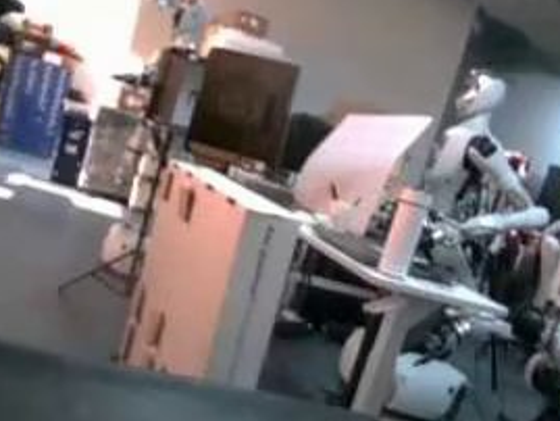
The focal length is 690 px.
Report the depth value at point (142, 328). Give it in m.
1.76 m
How far does point (538, 107) lie from the point of view of this shot, in m?
7.69 m
Please report the distance between the lens and point (46, 90). Give it in m.
7.53 m
